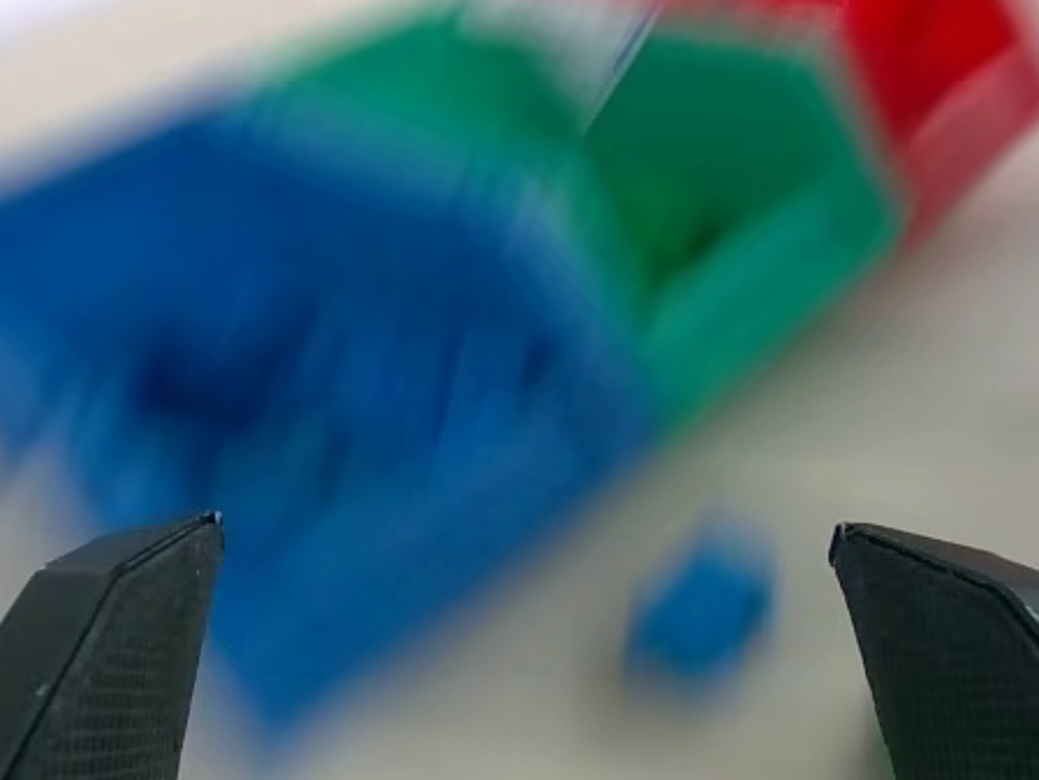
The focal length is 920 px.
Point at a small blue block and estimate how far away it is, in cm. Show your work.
Position in the image: (693, 628)
Edge pixels: (660, 581), (748, 645)
Size in pixels = √((748 − 660)² + (645 − 581)²) = 109 px
Physical size ≈ 2.5 cm
Distance = focal length × physical size / size in pixels = 920 × 2.5 / 109 = 21.1 cm
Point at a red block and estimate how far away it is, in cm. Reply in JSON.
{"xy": [970, 70], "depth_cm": 32.3}
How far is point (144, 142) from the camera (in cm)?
25.5
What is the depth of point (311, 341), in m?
0.275
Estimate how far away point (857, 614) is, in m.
0.097
